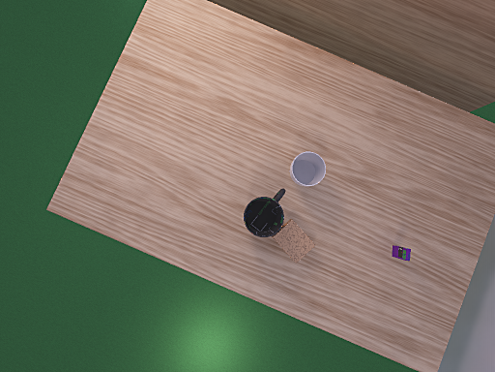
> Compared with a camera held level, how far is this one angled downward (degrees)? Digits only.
86
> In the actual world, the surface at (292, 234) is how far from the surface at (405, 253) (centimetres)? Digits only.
21.6
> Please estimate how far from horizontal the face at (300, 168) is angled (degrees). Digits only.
1
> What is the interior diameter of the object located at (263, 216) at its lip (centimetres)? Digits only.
7.0
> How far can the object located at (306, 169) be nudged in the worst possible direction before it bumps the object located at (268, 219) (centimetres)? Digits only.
2.6
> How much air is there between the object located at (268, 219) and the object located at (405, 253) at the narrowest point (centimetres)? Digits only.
24.3
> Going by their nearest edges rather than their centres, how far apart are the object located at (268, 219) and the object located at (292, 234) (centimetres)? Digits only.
1.1
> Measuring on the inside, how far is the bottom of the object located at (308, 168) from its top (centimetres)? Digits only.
5.5
